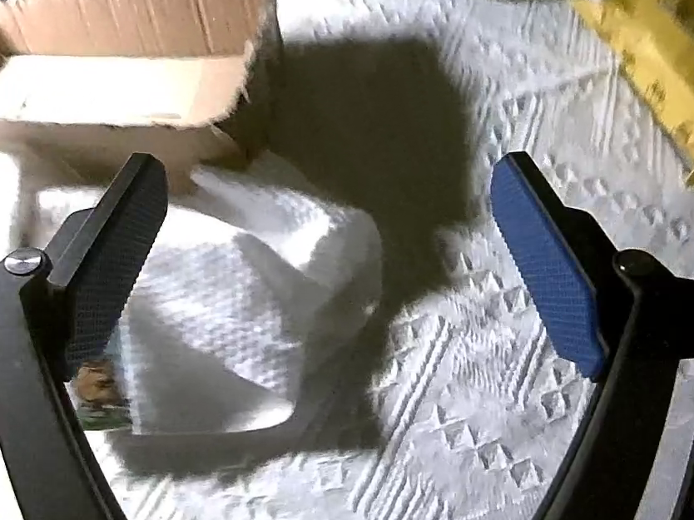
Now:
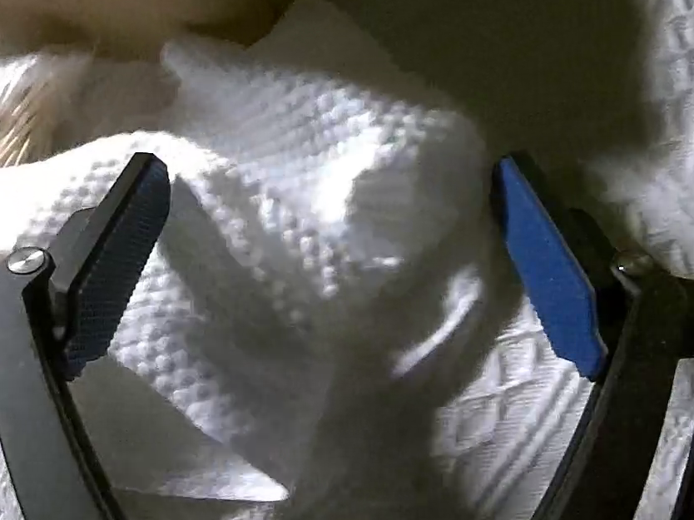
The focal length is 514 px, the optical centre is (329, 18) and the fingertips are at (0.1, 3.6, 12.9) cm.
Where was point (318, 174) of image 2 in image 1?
[288, 241]
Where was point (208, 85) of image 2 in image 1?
[227, 192]
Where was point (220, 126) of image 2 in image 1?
[239, 214]
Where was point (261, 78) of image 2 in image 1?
[257, 191]
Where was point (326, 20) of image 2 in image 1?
[279, 165]
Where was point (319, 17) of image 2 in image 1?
[275, 164]
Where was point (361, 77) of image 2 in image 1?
[305, 194]
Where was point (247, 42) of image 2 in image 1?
[238, 170]
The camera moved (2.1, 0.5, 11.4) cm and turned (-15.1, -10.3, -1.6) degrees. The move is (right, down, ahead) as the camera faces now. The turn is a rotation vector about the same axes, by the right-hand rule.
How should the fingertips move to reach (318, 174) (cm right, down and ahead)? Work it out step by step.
Match in image 1: (288, 241)
Lens distortion: too large to triangulate
Depth ≈ 10.6 cm
Right of the camera = (x - centre x) × depth / focal length = (318 - 329) × 10.6 / 514 = -0.2 cm
Down from the camera = (y - centre y) × depth / focal length = (174 - 18) × 10.6 / 514 = 3.2 cm
Offset = (right, down, depth) - fingertips = (-0.2, 3.2, 10.6) - (0.1, 3.6, 12.9) = (-0.3, -0.4, -2.3) cm
Is that point where the fingertips would close? yes
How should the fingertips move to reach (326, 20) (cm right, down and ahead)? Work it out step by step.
Match in image 1: (279, 165)
Lens distortion: small
With the camera's turn undone = (279, 165) rotated by (15.1, 10.3, 1.6) degrees = (370, 25)
Disparity in x = 370 - 326 = 44 px
Pixels from centre = 370 - 329 = 41 px
Depth = (focal length × move right - pixels from centre × move ahead) / disparity = (514 × 2.1 - 41 × 11.4) / 44 = (1079.4 - 467.4) / 44 = 612 / 44 = 13.9 cm
Right of the camera = (x - centre x) × depth / focal length = (326 - 329) × 13.9 / 514 = -0.1 cm
Down from the camera = (y - centre y) × depth / focal length = (20 - 18) × 13.9 / 514 = 0.1 cm
Offset = (right, down, depth) - fingertips = (-0.1, 0.1, 13.9) - (0.1, 3.6, 12.9) = (-0.2, -3.5, 1.0) cm
Is that point where the fingertips would close? no
